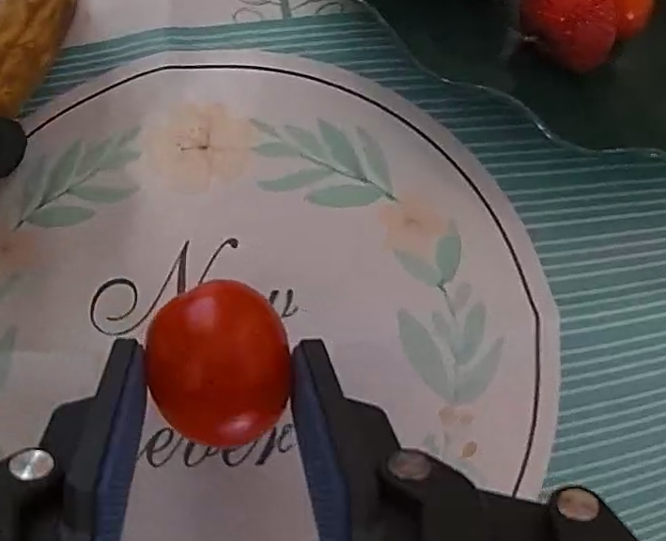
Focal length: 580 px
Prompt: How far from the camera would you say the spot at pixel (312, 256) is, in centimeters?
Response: The spot at pixel (312, 256) sits about 16.1 centimeters away.

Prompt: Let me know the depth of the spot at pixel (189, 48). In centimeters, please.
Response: 18.0 centimeters from the camera.

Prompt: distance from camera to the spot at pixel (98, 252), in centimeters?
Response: Maybe 15.9 centimeters.

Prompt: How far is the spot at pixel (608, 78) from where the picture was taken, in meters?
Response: 0.172 meters from the camera.

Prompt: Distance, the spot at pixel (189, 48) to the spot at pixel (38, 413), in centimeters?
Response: The distance is about 12.8 centimeters.

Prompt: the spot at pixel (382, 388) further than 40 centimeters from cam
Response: Nope.

